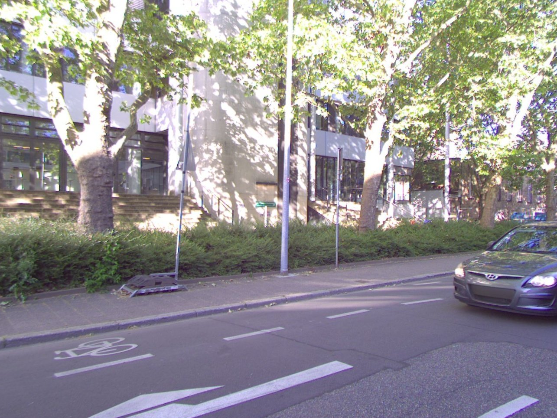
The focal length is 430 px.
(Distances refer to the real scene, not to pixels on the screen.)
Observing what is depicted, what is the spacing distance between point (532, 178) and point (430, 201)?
14.3 m

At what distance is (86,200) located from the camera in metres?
8.45

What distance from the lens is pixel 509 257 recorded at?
22.2ft

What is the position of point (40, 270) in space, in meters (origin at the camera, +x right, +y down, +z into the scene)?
(-4.14, 1.03, 7.44)

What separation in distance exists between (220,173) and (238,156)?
3.94 feet

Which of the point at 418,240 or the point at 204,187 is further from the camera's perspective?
the point at 204,187

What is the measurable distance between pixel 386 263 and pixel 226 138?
31.4 ft

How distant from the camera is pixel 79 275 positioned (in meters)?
7.75

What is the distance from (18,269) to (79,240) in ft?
3.67

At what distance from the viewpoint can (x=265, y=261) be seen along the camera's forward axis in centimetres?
1057

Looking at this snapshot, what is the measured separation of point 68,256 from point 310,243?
638 cm

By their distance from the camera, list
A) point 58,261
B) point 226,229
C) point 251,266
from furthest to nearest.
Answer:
point 226,229 > point 251,266 > point 58,261

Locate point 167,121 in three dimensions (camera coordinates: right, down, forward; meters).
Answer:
(-5.45, -4.15, 21.10)

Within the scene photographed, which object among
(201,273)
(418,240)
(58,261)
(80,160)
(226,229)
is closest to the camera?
(58,261)

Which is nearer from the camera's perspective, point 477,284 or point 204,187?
point 477,284

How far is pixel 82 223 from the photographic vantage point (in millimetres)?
8498

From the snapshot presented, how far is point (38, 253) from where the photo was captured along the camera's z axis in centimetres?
725

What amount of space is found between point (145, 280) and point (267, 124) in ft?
46.1

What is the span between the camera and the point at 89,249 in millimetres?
7829

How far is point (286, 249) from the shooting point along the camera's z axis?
1052cm

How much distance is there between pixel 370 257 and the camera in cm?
1311

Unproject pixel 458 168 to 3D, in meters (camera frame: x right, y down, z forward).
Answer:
(18.03, -3.98, 43.37)

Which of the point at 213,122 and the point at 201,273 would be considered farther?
the point at 213,122
